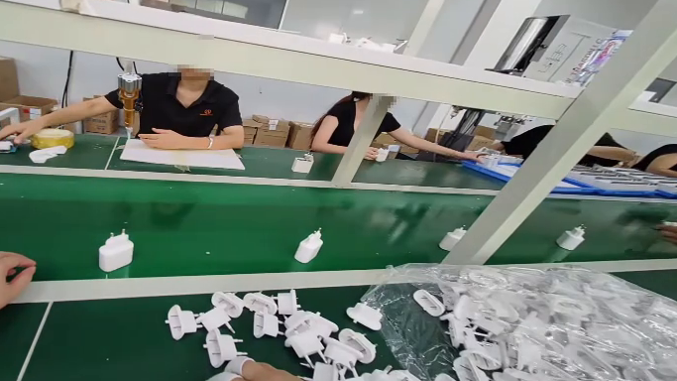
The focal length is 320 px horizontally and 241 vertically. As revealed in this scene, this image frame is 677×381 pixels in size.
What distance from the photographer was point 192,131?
3.852ft

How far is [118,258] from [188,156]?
1.950 ft

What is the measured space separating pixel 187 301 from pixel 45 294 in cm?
18.6

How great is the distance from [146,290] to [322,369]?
25.5 cm

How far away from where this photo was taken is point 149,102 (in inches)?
42.37

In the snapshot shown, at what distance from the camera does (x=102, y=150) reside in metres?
0.81

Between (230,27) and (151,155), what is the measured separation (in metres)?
0.75

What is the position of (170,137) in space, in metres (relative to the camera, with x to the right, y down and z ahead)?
(-0.548, -0.233, 0.944)

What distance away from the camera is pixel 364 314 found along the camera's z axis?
0.51 meters

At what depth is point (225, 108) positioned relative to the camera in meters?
1.16

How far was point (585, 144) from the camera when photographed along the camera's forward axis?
591mm

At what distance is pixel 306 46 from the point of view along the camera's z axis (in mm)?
301

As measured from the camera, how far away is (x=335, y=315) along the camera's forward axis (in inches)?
20.79

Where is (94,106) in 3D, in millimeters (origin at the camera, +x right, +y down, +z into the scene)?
(-869, -405, 928)

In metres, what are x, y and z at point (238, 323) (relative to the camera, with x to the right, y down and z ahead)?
(-0.130, 0.233, 0.424)

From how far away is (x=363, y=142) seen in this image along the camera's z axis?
96.0 centimetres
